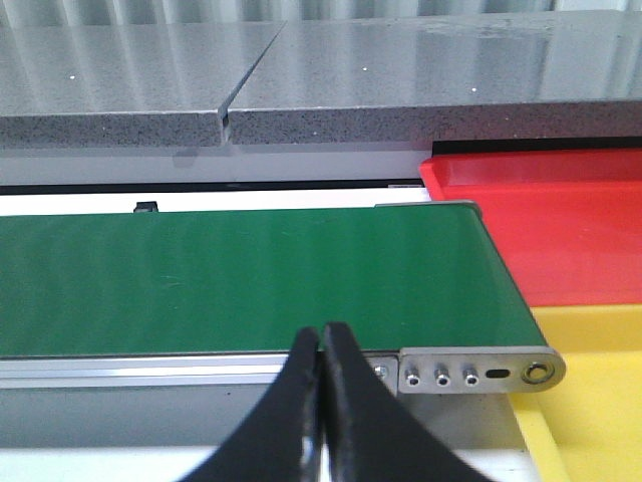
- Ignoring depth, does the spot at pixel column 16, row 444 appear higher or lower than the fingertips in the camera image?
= lower
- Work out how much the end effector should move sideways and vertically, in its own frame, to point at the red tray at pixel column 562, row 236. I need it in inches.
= right: 8.6; down: 3.8
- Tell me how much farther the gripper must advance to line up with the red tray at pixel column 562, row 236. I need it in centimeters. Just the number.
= 32.9
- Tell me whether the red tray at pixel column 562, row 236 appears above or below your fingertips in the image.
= above
